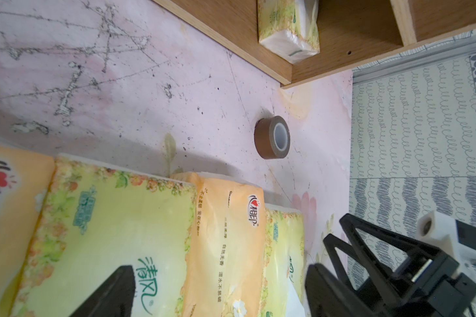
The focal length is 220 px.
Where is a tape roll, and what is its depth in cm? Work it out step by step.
Pixel: (271, 129)
Endpoints: (270, 118), (273, 158)
Apparent size = √((273 - 270)² + (158 - 118)²) = 40 px
Real size ≈ 5.2 cm
Depth = focal length · real size / apparent size = 220 · 5.2 / 40 = 28.6 cm
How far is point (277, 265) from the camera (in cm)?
23.1
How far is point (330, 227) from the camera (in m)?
0.474
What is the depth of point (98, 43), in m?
0.174
